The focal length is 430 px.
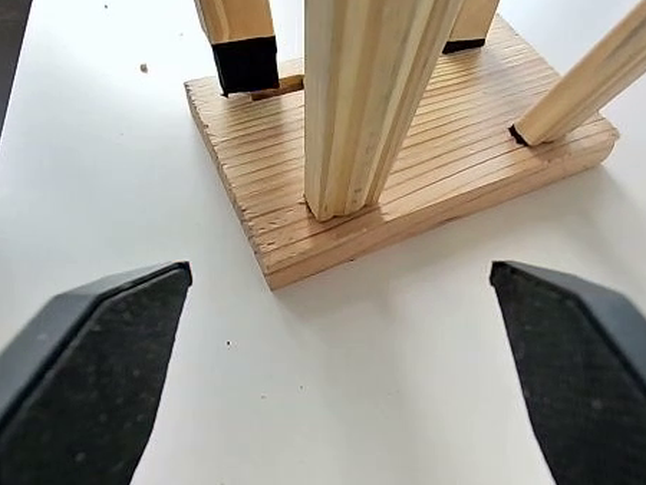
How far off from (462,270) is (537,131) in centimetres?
8.3

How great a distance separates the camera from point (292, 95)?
24.5 cm

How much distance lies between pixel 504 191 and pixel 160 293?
0.191m

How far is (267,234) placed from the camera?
0.198m

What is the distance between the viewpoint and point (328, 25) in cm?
11.8

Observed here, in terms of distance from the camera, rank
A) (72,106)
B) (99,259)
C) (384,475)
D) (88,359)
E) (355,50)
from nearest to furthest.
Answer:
(88,359)
(355,50)
(384,475)
(99,259)
(72,106)

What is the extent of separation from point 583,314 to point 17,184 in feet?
0.870

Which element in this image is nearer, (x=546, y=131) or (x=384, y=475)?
(x=384, y=475)

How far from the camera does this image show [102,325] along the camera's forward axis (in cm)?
7.1

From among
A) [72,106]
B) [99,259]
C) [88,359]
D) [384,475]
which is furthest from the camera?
[72,106]

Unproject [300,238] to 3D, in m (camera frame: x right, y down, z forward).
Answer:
(-0.010, -0.002, 0.196)

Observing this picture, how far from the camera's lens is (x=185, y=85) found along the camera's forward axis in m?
0.249

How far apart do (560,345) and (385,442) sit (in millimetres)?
119

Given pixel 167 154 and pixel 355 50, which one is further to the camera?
pixel 167 154

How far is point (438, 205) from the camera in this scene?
209 mm

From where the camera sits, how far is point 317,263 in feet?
0.669

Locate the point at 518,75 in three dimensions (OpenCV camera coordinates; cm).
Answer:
(11.7, -10.0, 25.5)

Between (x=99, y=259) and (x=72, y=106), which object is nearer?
(x=99, y=259)

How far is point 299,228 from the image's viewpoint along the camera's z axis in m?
0.199

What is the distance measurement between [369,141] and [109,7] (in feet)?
0.843

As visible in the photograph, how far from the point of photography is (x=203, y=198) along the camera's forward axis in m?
0.234

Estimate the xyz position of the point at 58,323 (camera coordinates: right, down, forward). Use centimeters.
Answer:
(-3.9, 1.2, 6.8)

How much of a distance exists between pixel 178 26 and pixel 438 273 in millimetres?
241
